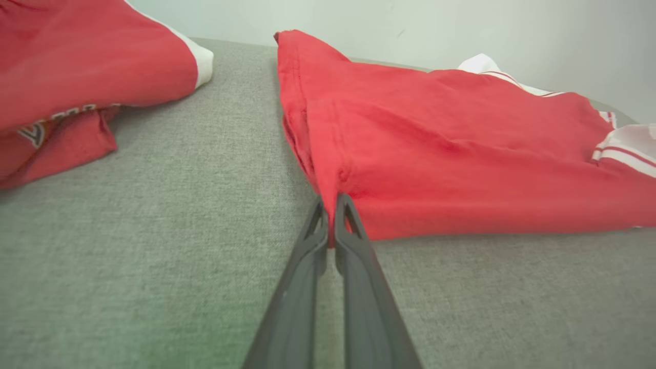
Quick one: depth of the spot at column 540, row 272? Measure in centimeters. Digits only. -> 14.1
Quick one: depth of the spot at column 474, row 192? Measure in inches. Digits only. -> 6.1
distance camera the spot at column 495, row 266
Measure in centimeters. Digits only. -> 13.7
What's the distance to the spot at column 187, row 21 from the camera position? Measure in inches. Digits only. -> 15.4
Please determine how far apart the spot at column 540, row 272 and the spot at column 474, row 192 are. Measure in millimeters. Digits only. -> 59
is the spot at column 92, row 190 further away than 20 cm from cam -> No.
